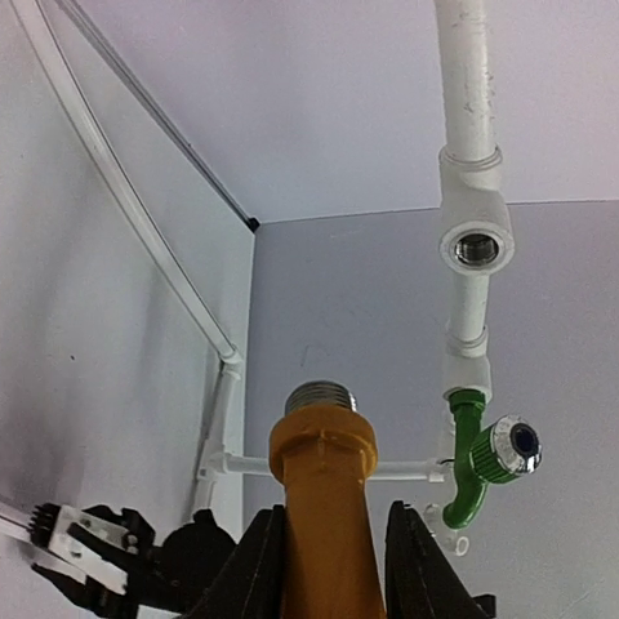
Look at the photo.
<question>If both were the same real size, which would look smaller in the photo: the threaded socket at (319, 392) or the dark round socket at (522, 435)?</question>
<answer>the dark round socket</answer>
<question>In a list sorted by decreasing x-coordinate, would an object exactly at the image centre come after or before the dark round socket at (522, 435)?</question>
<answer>after</answer>
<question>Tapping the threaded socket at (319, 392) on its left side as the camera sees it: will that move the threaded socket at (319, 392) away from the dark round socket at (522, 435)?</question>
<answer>no</answer>
